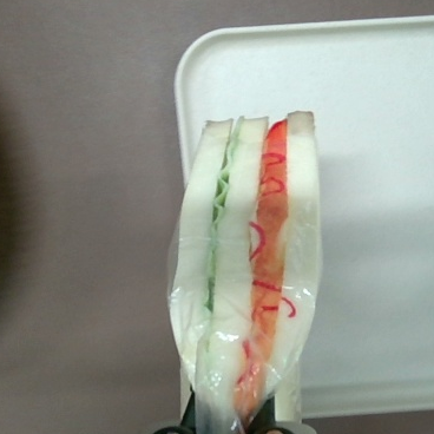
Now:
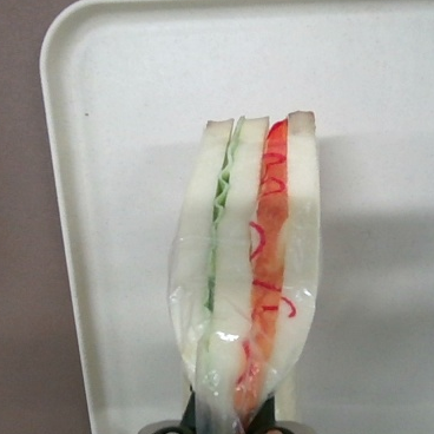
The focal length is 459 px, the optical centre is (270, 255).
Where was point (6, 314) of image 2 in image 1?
[132, 287]
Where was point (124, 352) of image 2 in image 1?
hidden
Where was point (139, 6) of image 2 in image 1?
[253, 35]
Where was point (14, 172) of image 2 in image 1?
[144, 169]
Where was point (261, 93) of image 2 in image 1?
[346, 101]
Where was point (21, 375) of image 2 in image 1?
[143, 338]
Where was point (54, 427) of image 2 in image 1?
[169, 381]
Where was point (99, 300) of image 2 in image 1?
hidden
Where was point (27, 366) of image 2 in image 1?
[148, 330]
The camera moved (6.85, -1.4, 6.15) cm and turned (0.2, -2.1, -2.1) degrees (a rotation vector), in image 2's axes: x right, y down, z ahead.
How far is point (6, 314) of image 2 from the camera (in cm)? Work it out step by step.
In image 1: (132, 287)
Lens distortion: small
Without the rotation = (132, 287) rotated by (-0.2, 2.1, 2.1) degrees = (149, 284)
Shift in x = 149 - 6 = 143 px
Pixels from centre = 149 - 270 = -121 px
Depth = (focal length * move right - pixels from centre * move ahead) / shift = (459 * 6.85 - (-121) * 6.15) / 143 = (3144.15 - (-744.15)) / 143 = 3888.3 / 143 = 27.2 cm
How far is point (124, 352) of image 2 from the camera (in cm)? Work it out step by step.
In image 1: hidden, so can't triangulate
Depth by eye ≈ 26.8 cm
